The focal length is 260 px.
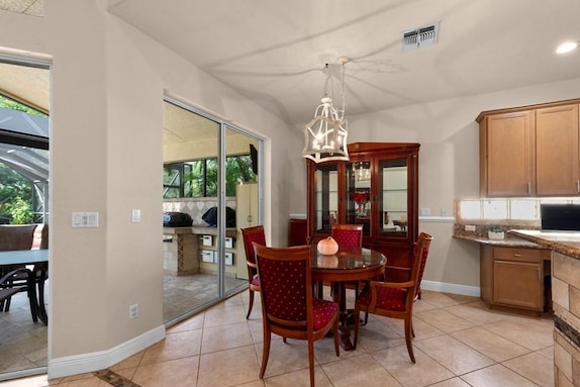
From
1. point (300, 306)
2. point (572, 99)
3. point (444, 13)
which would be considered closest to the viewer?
point (300, 306)

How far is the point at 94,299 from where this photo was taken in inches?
80.0

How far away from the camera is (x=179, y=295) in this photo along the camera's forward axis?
11.0ft

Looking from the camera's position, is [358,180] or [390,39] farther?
[358,180]

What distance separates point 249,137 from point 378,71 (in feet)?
6.81

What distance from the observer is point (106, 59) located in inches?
82.9

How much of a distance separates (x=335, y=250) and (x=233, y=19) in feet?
7.29

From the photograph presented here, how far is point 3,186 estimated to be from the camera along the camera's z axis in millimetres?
2227

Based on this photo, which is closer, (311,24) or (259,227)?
(311,24)

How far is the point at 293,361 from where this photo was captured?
2.08 metres

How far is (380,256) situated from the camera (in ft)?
7.96

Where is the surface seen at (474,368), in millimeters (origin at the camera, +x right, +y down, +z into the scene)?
(1432, 1357, 1923)

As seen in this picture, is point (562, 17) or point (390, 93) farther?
point (390, 93)

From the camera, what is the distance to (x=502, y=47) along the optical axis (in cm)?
248

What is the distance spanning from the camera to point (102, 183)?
2.07 m

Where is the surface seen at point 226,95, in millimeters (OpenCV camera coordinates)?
(-794, -1241, 3380)

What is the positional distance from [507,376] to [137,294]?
9.84 feet

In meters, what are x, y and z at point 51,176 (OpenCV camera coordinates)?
(-1.73, -0.12, 1.96)

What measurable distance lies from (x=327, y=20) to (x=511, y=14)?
1456 millimetres

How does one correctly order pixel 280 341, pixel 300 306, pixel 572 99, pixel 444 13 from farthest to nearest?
pixel 572 99 > pixel 280 341 > pixel 444 13 > pixel 300 306

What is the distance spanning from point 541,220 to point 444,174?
1.22 metres

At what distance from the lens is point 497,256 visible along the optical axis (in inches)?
116

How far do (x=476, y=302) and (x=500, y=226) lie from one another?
105cm
